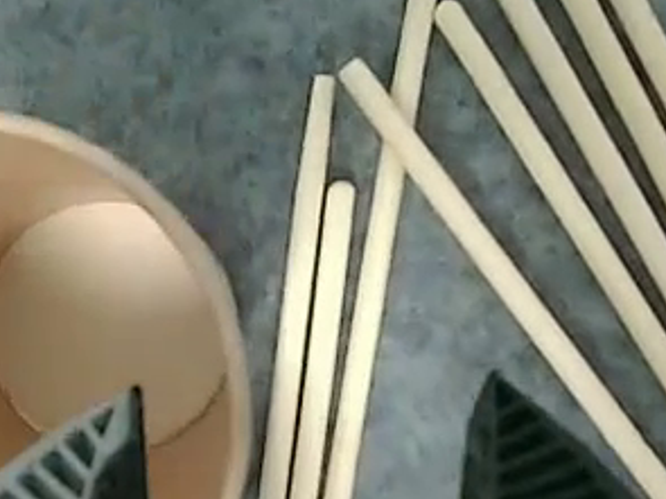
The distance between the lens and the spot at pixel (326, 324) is 199 mm.
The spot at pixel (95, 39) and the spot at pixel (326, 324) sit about 72 mm from each other.
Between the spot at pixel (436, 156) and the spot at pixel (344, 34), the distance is 29 mm.
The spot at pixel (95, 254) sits 205 mm from the camera.
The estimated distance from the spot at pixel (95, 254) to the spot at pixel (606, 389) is 102 mm.
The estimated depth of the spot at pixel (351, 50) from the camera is 196 mm.
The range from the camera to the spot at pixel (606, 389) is 199 mm.
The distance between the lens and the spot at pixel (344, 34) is 196 mm.
